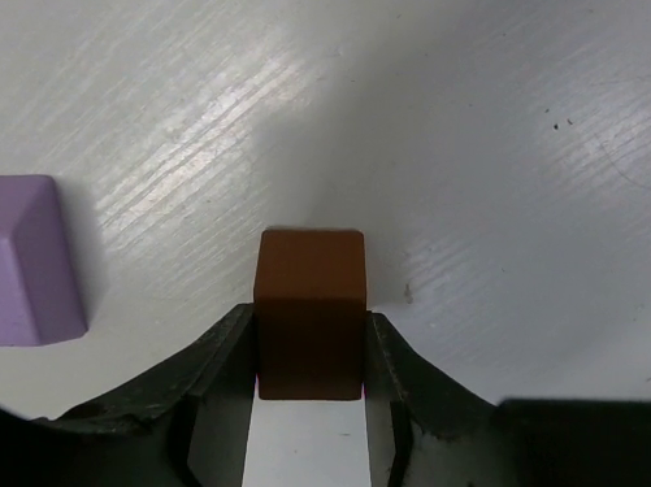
If you cut out the brown cube @ 312,277 and the purple cube @ 0,259 and pasted them in a row reversing their left-to-right order, which would be leftmost, the brown cube @ 312,277 or the purple cube @ 0,259?
Answer: the brown cube
Which one, the purple cube @ 0,259 or the brown cube @ 312,277, is not the rightmost of the two?
Answer: the purple cube
